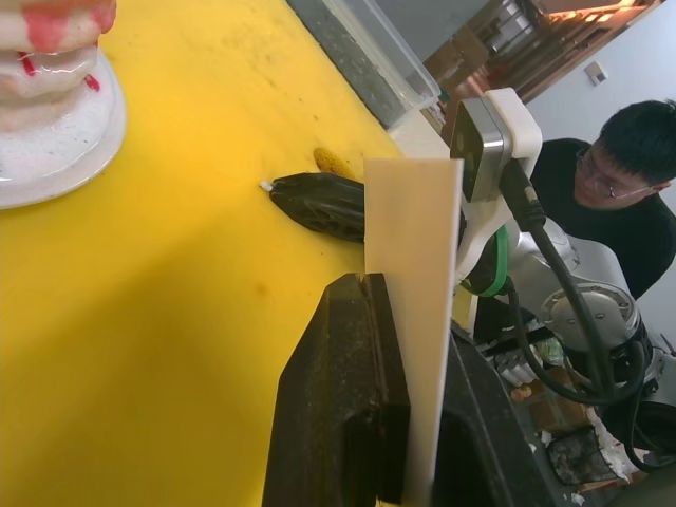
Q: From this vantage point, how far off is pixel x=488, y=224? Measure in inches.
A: approx. 8.4 inches
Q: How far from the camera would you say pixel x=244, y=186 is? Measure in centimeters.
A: approx. 20.3 centimeters
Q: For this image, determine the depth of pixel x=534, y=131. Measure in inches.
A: approx. 7.1 inches
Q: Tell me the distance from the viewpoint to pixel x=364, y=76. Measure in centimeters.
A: approx. 39.6 centimeters
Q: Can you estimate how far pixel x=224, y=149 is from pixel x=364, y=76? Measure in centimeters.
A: approx. 23.8 centimeters
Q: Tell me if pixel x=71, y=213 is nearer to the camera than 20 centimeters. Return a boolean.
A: true
